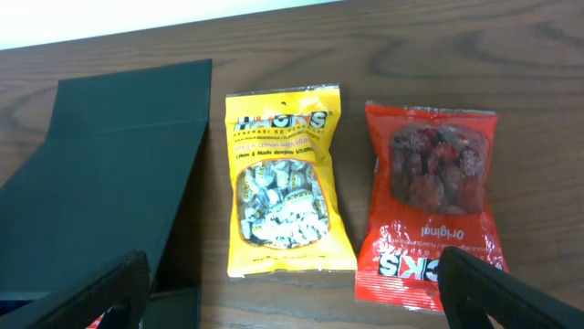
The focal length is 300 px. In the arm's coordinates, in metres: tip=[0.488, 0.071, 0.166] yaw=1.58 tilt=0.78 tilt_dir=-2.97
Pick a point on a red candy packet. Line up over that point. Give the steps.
Red candy packet: at (431, 215)
Spot straight below the gripper: (321, 269)
Offset right in the image ≈ 0.087 m
Offset up in the image ≈ 0.039 m
Image right, in the arm's axes = (cos(yaw), sin(yaw)) = (cos(1.58), sin(1.58)) = (-0.009, 1.000)
Image up, in the arm's axes = (-sin(yaw), cos(yaw)) = (-1.000, -0.009)
Move = offset right × image right + offset up × image up = 0.087 × (-0.009, 1.000) + 0.039 × (-1.000, -0.009) = (-0.040, 0.087) m
New position = tip + move = (0.488, 0.071) + (-0.040, 0.087) = (0.448, 0.158) m
Length of the move = √((-0.040)² + 0.087²) = 0.096 m
Lined up already (within 0.02 m)? 0.096 ≥ 0.02, so no
